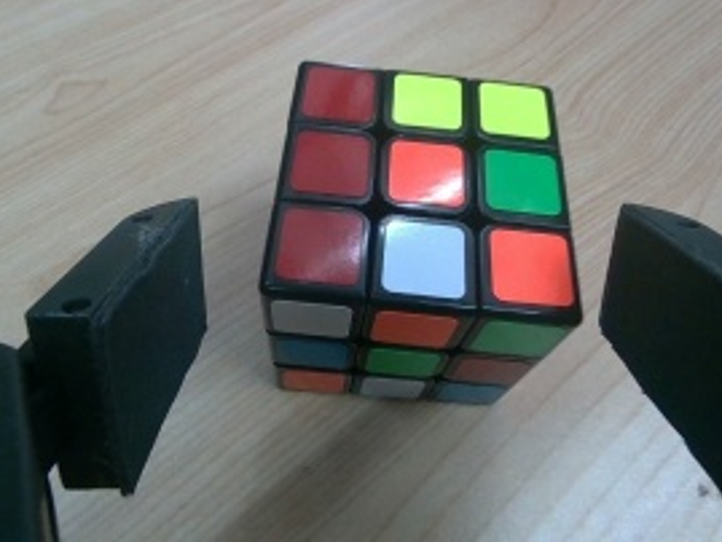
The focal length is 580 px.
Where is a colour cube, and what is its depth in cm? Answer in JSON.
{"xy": [420, 293], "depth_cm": 9.8}
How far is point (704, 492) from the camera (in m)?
0.139
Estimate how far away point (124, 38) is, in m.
0.202
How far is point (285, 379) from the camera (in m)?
0.136
